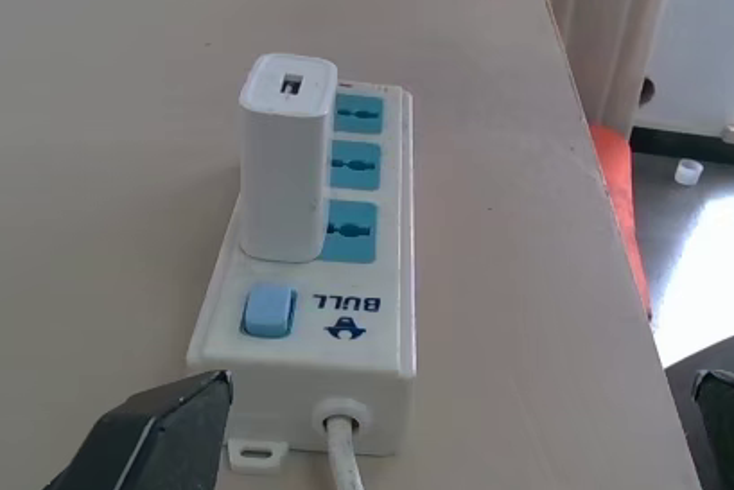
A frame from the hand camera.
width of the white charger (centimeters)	2.3
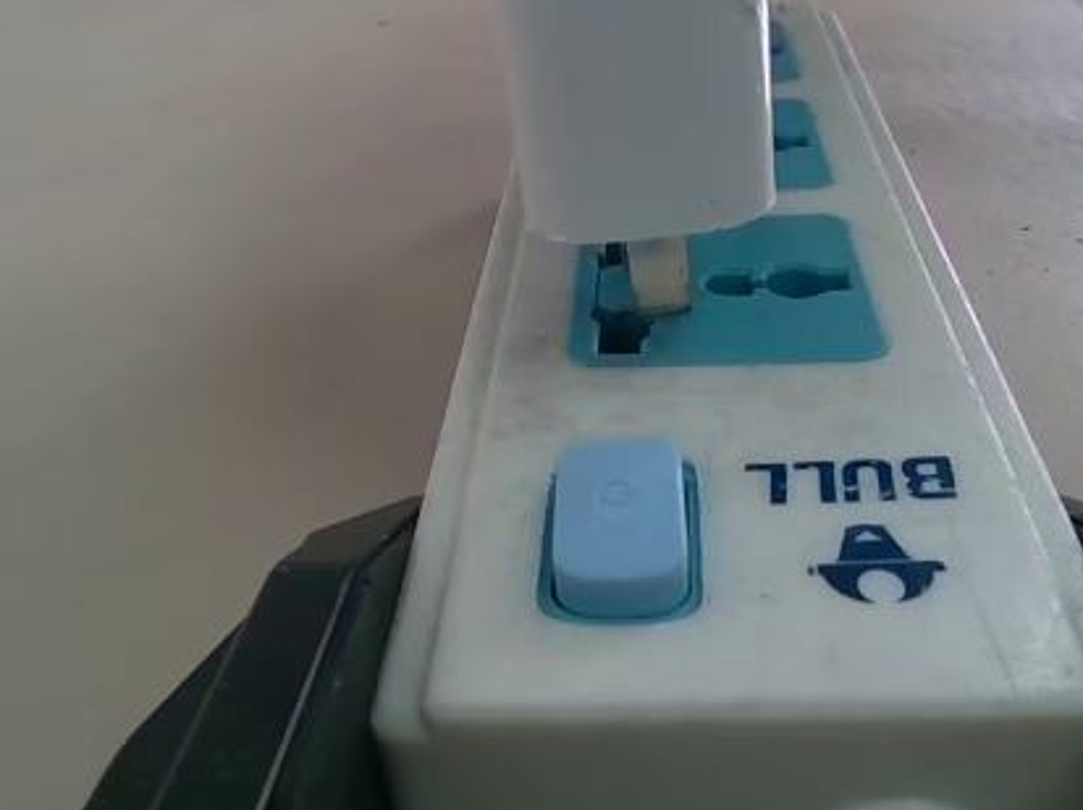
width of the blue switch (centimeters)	1.2
